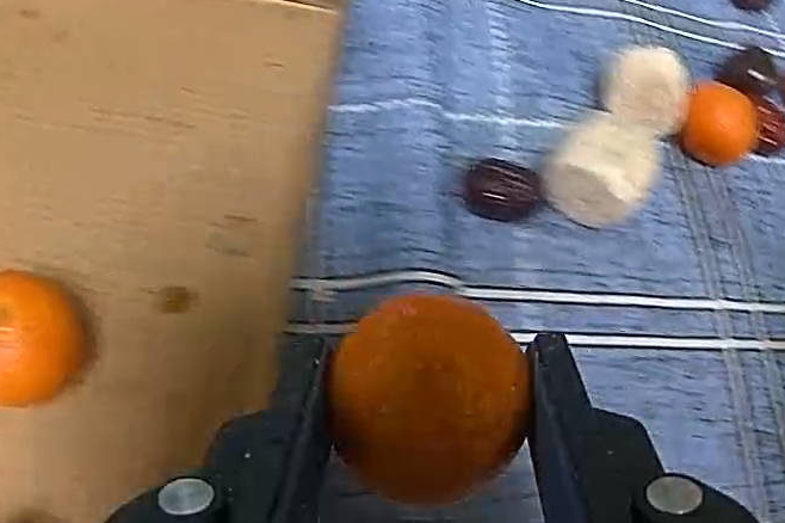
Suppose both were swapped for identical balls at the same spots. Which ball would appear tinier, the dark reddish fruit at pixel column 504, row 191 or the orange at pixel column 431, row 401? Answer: the dark reddish fruit
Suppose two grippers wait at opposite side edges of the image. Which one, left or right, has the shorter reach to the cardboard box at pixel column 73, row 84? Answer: left
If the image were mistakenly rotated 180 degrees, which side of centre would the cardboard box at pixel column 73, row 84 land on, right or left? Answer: right
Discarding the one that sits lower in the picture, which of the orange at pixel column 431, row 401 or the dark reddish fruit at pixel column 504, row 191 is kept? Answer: the dark reddish fruit
